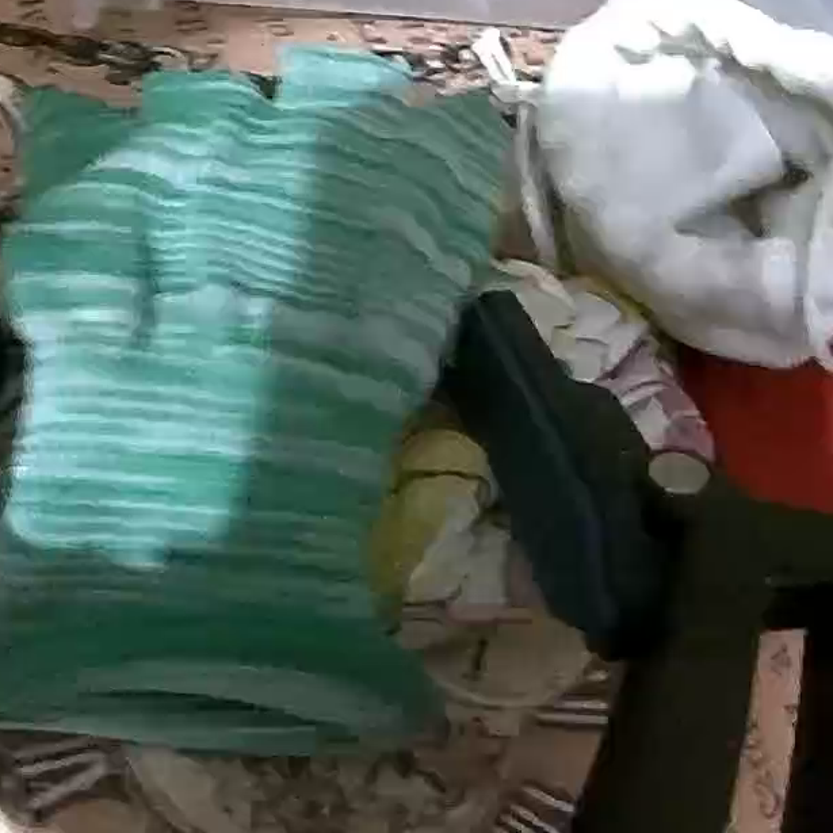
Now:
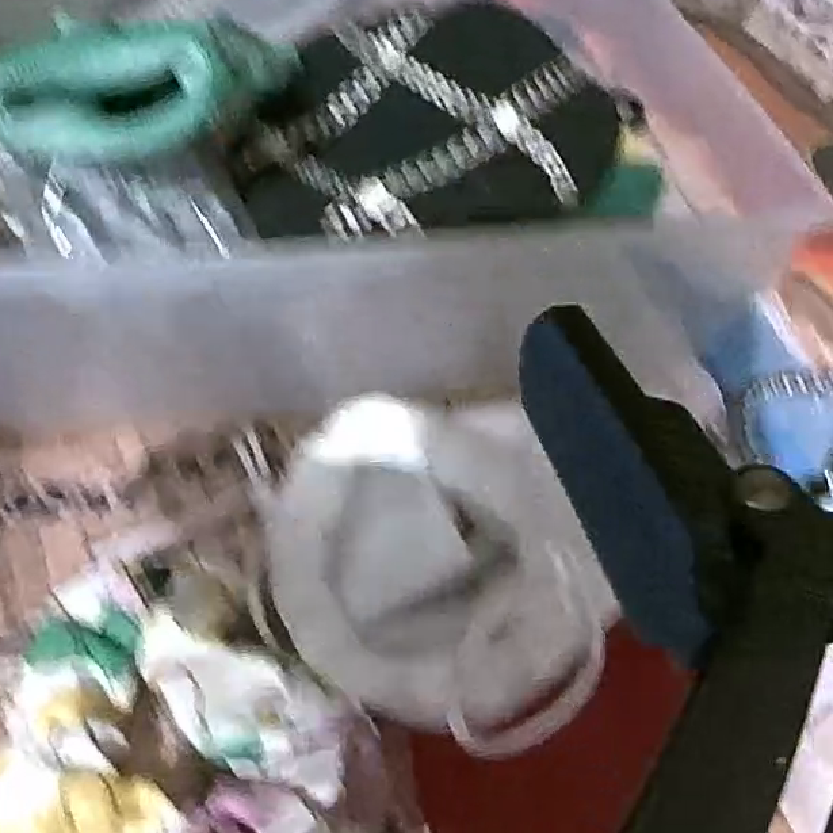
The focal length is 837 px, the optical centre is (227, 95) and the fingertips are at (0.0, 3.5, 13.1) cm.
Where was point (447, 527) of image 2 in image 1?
[755, 120]
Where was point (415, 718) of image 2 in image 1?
[753, 316]
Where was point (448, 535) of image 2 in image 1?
[757, 128]
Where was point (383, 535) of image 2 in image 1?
[688, 116]
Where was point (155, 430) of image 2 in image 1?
[377, 25]
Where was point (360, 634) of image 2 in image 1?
[670, 224]
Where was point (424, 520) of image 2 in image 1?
[733, 105]
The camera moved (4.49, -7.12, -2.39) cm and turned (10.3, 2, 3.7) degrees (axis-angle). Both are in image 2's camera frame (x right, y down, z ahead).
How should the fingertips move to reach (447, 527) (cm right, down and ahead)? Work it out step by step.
Match in image 1: (755, 120)
Lens distortion: too large to triangulate
Depth ≈ 15.3 cm
Right of the camera ≈ 4.6 cm
Down from the camera ≈ 9.0 cm
Offset = (right, down, depth) − fingertips = (4.6, 9.0, 15.3) − (0.0, 3.5, 13.1) = (4.6, 5.5, 2.2) cm
Between the fingers? no
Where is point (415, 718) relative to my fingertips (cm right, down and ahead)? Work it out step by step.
Match in image 1: (753, 316)
Lens distortion: too large to triangulate
Depth ≈ 12.5 cm
Right of the camera ≈ 3.6 cm
Down from the camera ≈ 12.0 cm
Offset = (right, down, depth) − fingertips = (3.6, 12.0, 12.5) − (0.0, 3.5, 13.1) = (3.6, 8.5, -0.6) cm
Between the fingers? no
